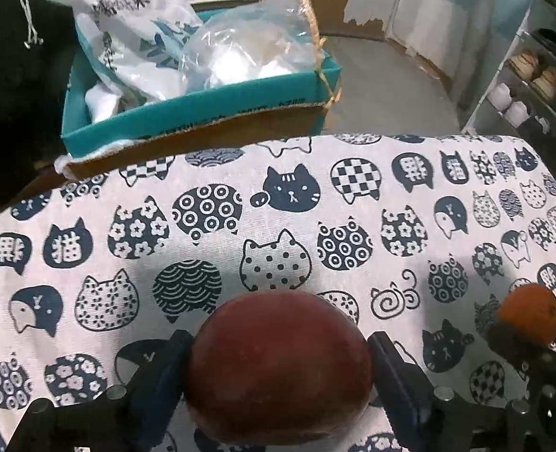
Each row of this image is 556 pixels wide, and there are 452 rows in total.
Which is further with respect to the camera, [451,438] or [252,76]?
[252,76]

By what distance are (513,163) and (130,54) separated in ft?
1.559

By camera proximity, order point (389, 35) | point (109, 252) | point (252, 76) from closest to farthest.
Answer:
1. point (109, 252)
2. point (252, 76)
3. point (389, 35)

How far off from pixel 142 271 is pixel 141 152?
0.199 m

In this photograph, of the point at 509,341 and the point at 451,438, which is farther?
the point at 509,341

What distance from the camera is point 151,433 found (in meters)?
0.061

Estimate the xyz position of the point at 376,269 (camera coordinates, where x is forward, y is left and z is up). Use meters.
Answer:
(0.178, -0.063, -0.027)

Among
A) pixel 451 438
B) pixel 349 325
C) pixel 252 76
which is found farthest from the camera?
pixel 252 76

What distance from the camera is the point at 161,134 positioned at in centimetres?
29.5

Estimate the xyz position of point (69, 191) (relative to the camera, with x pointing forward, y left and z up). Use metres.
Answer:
(0.162, 0.143, 0.028)

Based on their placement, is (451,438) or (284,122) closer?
(451,438)

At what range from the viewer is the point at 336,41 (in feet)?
4.147

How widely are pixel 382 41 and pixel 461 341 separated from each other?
5.804ft

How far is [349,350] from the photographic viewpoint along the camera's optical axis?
0.285 ft

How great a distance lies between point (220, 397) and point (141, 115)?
284 millimetres

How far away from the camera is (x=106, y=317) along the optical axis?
5.39 inches

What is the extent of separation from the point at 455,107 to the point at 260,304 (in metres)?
1.394

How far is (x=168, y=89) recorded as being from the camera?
1.026 feet

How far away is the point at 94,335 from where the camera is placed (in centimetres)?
13.0

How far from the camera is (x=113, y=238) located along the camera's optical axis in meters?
0.158

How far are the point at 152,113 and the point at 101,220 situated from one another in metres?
0.161

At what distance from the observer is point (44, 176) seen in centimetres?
48.5

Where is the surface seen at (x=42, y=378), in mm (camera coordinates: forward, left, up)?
(102, 130, -78)
